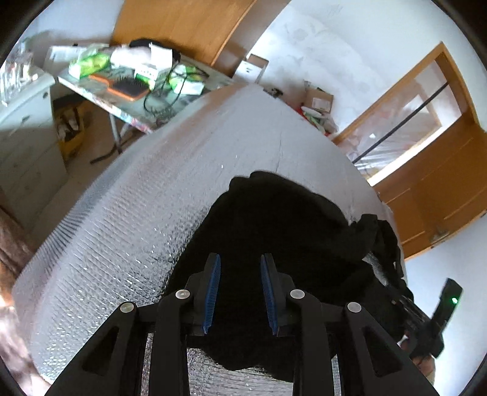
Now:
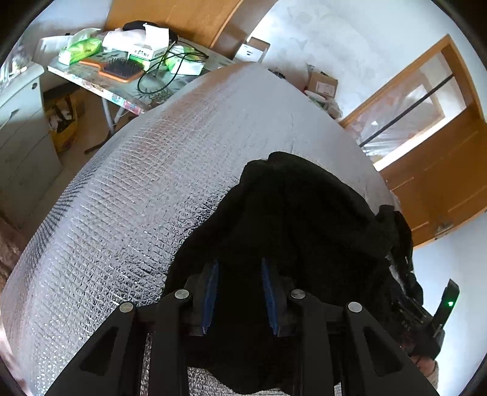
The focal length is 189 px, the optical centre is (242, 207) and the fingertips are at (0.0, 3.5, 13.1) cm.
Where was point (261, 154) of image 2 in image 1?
[247, 172]
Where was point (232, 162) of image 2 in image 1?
[224, 178]
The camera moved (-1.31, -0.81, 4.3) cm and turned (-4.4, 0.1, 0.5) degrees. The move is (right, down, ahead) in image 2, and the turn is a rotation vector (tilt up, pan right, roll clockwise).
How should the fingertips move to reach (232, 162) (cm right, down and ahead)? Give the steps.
In image 1: (224, 178)
Lens distortion: small
Without the rotation = (224, 178) rotated by (4.4, -0.1, -0.5) degrees = (223, 163)
Shift in x = 223 - 232 = -9 px, too small to triangulate
Depth ≈ 18.7 cm
Right of the camera = (x - centre x) * depth / focal length = (232 - 242) * 18.7 / 189 = -1.0 cm
Down from the camera = (y - centre y) * depth / focal length = (162 - 207) * 18.7 / 189 = -4.5 cm
Offset = (right, down, depth) - fingertips = (-1.0, -4.5, 18.7) - (0.0, 3.5, 13.1) = (-1.0, -8.0, 5.6) cm
If I closed now, would that point be between the fingertips? no
